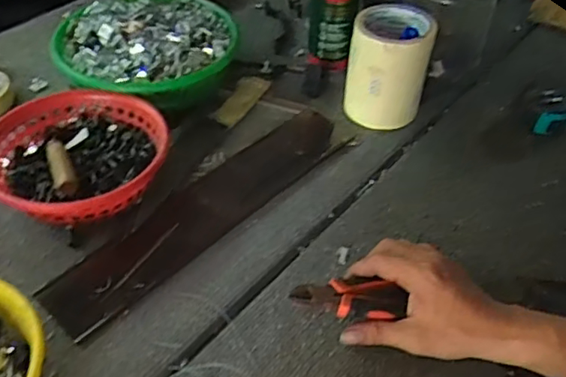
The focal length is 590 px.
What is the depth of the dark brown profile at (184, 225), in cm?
63.0
